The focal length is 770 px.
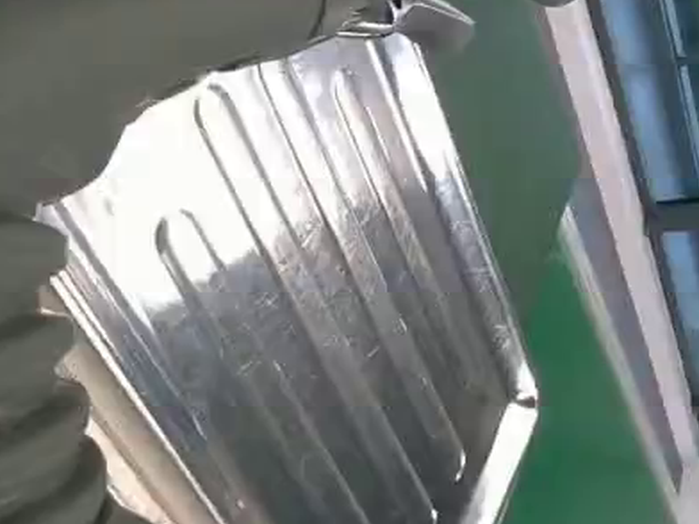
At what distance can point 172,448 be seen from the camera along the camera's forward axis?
0.25 metres

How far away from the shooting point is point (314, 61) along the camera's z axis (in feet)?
1.11

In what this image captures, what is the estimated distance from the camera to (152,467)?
24.9cm

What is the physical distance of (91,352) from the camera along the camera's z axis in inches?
9.19
